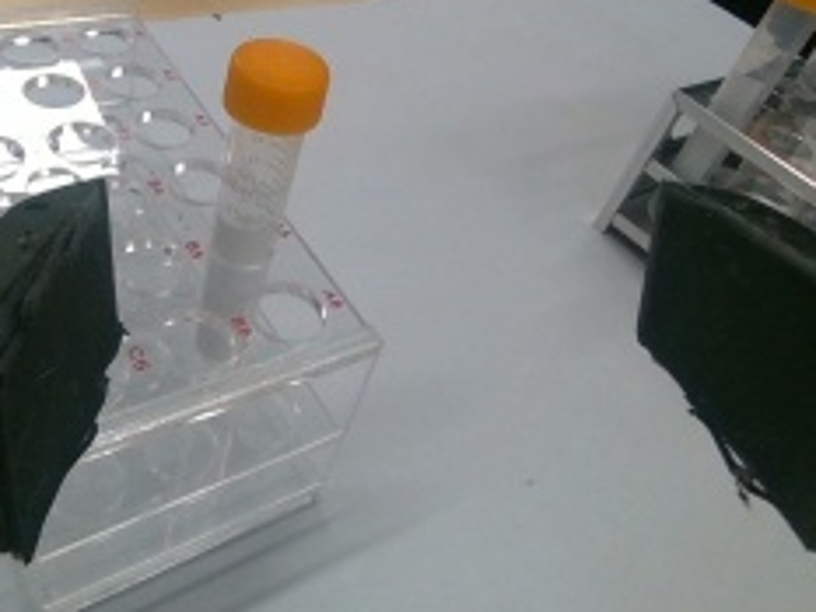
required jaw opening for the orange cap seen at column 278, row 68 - 20mm
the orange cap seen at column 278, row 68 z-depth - 153mm
